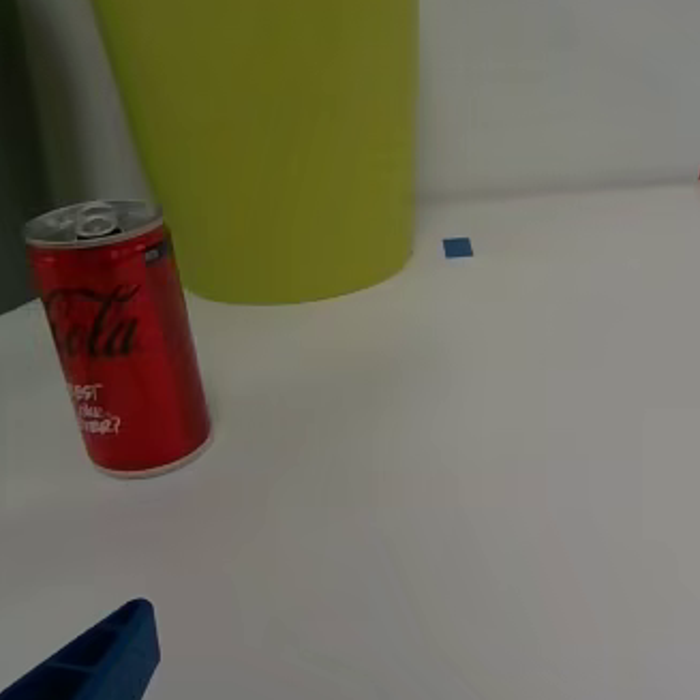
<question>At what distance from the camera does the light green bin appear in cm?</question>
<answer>43.4 centimetres</answer>
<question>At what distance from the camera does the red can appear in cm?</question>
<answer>32.1 centimetres</answer>
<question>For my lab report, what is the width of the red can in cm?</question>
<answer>5.0 centimetres</answer>
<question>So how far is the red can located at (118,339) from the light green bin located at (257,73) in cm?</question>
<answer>18.3 centimetres</answer>
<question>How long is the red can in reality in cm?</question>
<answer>11.2 centimetres</answer>
